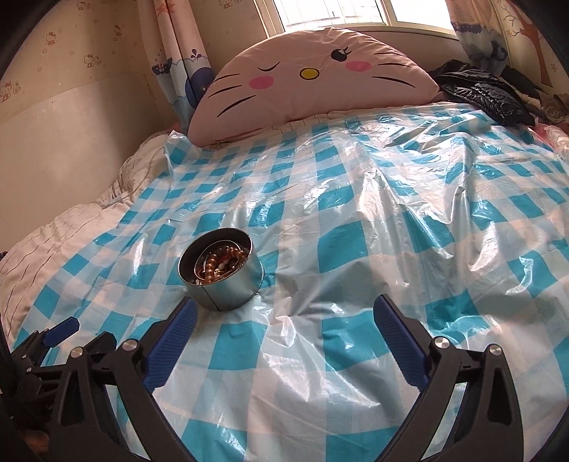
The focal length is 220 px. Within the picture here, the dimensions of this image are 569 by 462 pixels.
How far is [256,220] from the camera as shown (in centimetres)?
34.5

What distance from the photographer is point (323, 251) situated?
24.3 centimetres

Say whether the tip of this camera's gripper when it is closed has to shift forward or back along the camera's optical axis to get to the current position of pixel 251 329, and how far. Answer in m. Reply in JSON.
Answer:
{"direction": "forward", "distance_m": 0.071}

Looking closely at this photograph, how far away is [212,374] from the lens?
0.166 metres

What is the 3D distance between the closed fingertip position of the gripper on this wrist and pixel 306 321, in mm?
85

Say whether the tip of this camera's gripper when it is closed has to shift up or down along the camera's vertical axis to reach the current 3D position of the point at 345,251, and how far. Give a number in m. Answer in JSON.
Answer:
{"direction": "up", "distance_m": 0.023}

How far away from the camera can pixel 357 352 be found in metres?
0.146

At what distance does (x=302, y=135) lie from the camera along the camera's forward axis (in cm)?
67.1

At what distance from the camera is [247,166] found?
0.592 m

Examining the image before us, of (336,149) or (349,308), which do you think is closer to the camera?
(349,308)

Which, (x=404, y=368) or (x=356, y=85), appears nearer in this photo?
(x=404, y=368)

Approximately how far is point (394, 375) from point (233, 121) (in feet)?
3.064

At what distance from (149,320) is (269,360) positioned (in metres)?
0.173

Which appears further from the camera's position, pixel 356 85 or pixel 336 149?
pixel 356 85

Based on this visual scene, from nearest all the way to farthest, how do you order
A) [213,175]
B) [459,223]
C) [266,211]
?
[459,223] < [266,211] < [213,175]

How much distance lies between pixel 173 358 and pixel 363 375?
0.411 feet

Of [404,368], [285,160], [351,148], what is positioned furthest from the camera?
[285,160]

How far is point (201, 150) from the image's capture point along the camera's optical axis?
78.3 centimetres

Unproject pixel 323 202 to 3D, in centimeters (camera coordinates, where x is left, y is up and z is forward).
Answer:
(-5.6, 5.4, 32.2)

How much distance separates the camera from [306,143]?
1.990ft

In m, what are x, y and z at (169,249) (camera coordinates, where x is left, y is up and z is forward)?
(0.200, -0.019, 0.338)

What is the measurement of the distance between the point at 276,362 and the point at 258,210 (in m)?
0.256

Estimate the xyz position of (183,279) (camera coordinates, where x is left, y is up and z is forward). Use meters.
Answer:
(0.114, -0.046, 0.223)

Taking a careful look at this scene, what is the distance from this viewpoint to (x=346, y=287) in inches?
8.10

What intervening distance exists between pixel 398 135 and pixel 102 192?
1.099m

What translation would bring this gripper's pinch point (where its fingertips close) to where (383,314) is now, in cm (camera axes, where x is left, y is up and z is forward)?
(-4.9, -0.2, -3.1)

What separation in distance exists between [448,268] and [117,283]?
481 millimetres
